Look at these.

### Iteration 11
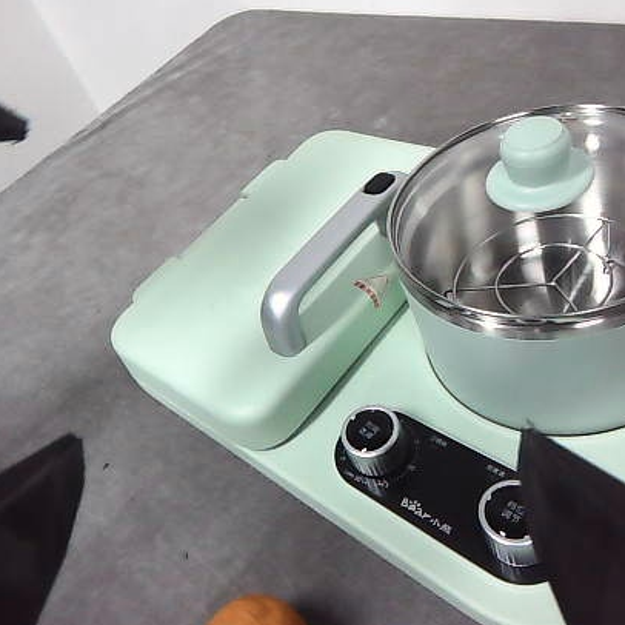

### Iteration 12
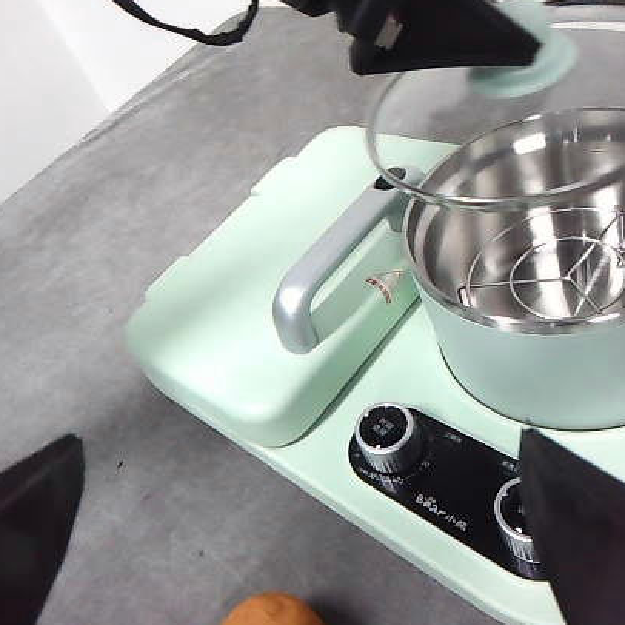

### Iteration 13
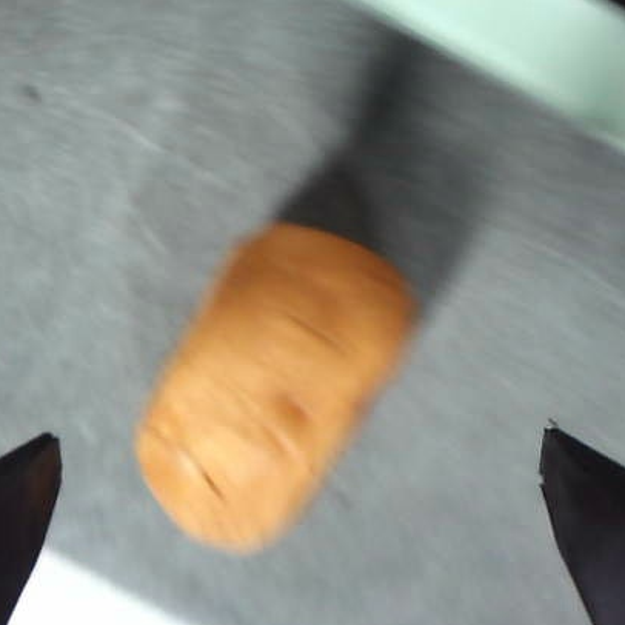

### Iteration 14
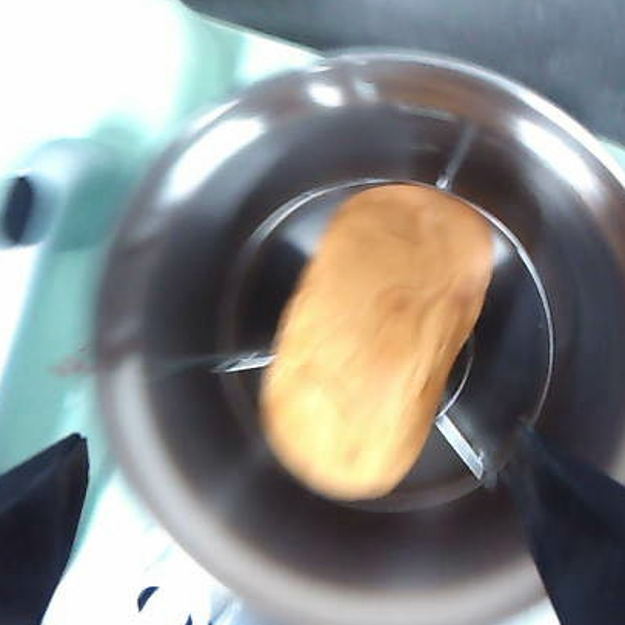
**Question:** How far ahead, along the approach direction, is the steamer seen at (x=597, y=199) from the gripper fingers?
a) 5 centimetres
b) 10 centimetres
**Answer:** a)

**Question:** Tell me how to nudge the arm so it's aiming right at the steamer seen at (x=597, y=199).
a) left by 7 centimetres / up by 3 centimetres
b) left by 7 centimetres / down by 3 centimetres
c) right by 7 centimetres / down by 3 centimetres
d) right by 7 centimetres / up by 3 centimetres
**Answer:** d)

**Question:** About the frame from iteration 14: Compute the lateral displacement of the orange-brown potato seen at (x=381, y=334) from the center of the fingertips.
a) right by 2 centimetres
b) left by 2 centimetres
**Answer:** a)

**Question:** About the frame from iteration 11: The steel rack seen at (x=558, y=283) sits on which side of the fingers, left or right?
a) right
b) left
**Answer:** a)

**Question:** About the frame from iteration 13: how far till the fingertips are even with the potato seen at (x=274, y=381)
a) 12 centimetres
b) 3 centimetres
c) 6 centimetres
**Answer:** b)

